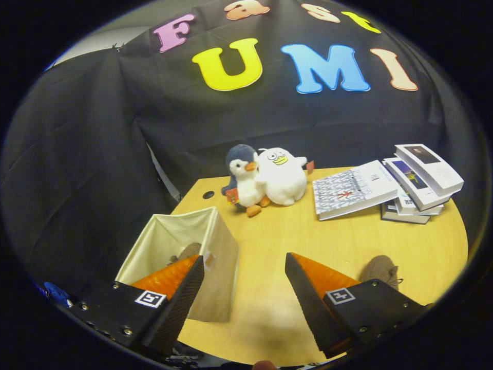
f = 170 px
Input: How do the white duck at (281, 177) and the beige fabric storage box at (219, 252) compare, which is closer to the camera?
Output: the beige fabric storage box
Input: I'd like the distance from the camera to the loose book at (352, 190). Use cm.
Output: ~41.0 cm
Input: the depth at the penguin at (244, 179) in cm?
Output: ~50.4 cm
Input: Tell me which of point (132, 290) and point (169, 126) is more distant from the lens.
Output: point (169, 126)
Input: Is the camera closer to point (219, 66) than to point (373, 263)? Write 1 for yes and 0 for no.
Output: 0
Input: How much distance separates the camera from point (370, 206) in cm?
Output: ~35.7 cm
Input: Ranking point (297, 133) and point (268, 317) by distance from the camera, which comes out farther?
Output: point (297, 133)
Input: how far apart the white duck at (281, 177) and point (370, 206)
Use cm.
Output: ~27.2 cm
